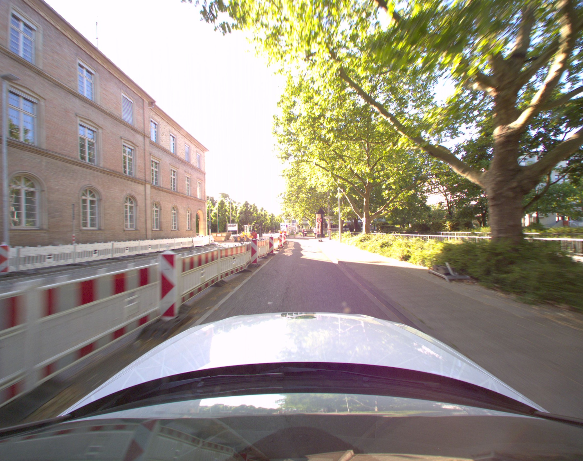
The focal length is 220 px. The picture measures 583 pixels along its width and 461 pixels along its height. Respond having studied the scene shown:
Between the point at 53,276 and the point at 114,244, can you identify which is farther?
the point at 114,244

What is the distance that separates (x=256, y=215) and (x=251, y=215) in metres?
2.07

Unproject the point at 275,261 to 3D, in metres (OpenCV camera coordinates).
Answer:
(-1.03, 1.64, 11.33)

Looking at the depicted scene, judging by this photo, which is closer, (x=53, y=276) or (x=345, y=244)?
(x=53, y=276)

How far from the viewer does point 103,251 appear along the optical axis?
41.5ft

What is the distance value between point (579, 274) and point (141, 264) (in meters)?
15.7

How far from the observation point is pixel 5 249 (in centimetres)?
829

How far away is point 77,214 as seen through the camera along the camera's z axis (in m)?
13.3

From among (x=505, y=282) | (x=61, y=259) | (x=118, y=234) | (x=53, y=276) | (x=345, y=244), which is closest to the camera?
(x=505, y=282)

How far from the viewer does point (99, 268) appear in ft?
36.3

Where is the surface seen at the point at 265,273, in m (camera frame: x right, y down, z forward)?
(-1.08, 1.59, 7.89)

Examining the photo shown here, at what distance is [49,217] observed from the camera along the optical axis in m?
11.8

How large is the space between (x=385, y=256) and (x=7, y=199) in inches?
698

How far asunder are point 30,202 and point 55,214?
107cm

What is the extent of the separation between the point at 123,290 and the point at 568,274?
727cm

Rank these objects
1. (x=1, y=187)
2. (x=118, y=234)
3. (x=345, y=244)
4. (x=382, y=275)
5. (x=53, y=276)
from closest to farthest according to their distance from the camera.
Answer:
(x=382, y=275) < (x=53, y=276) < (x=1, y=187) < (x=118, y=234) < (x=345, y=244)

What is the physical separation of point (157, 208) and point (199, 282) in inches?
798

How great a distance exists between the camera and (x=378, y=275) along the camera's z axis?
6737mm

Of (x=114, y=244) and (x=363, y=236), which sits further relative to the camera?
(x=363, y=236)

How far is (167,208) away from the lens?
2273 cm

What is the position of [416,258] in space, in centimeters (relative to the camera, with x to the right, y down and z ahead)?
(441, 106, 794)

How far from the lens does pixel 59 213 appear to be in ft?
40.1

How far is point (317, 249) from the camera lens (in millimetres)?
17702
